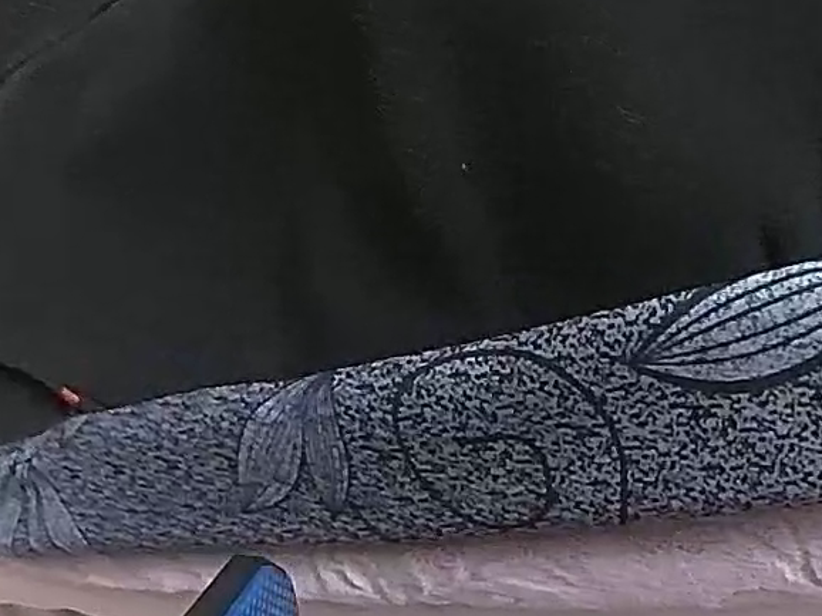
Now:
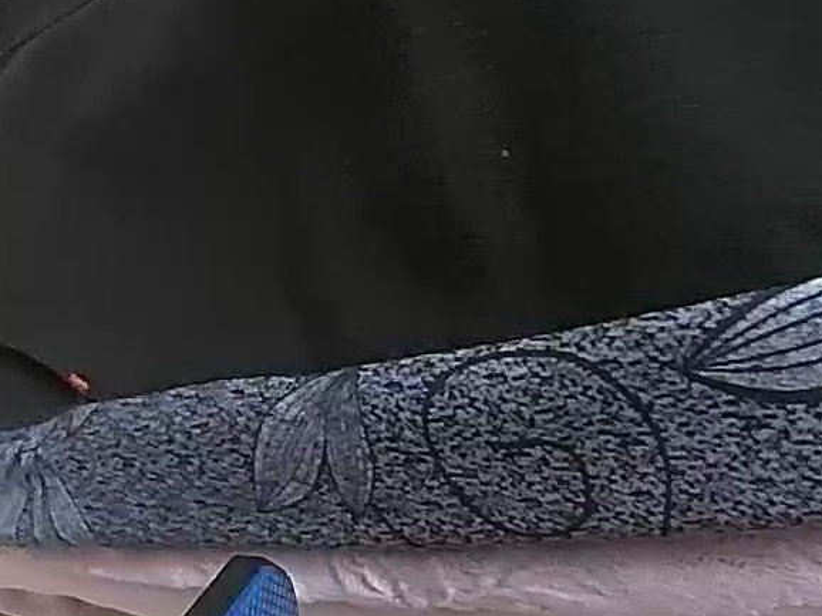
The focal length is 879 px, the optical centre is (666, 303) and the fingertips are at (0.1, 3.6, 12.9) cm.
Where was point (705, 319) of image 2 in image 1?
[650, 315]
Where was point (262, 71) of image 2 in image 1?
[243, 95]
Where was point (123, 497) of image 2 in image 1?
[114, 503]
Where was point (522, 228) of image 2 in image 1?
[487, 236]
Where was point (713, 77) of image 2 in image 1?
[658, 89]
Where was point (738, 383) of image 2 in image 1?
[684, 375]
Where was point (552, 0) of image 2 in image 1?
[510, 22]
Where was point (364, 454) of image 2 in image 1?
[340, 453]
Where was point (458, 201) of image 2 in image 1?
[427, 212]
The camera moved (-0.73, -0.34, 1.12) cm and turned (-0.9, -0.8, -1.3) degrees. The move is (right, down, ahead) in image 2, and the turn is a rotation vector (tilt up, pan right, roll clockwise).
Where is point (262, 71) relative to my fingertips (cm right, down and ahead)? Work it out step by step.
Same point in image 1: (243, 95)
Lens distortion: too large to triangulate
Depth ≈ 19.0 cm
Right of the camera ≈ -9.7 cm
Down from the camera ≈ -5.6 cm
From the fingertips = (right, down, depth) − fingertips = (-9.7, -5.6, 19.0) − (0.1, 3.6, 12.9) = (-9.8, -9.2, 6.1) cm
Between the fingers? no
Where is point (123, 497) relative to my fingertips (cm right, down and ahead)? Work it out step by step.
Same point in image 1: (114, 503)
Lens distortion: significant, but it mostly cancels in the depth
Corrected for the turn = (114, 503) rotated by (0.9, 0.8, 1.3) degrees = (129, 475)
Disparity in y = 475 − 497 = -22 px
Pixels from centre = 475 − 303 = 172 px
Depth = (focal length × move down − pixels from centre × move ahead) / disparity = (879 × (-0.34) − 172 × 1.12) / (-22) = (-298.86 − 192.64) / (-22) = -491.5 / (-22) = 22.3 cm
Right of the camera ≈ -16.3 cm
Down from the camera ≈ 5.9 cm
From the fingertips = (right, down, depth) − fingertips = (-16.3, 5.9, 22.3) − (0.1, 3.6, 12.9) = (-16.4, 2.3, 9.4) cm
Between the fingers? no
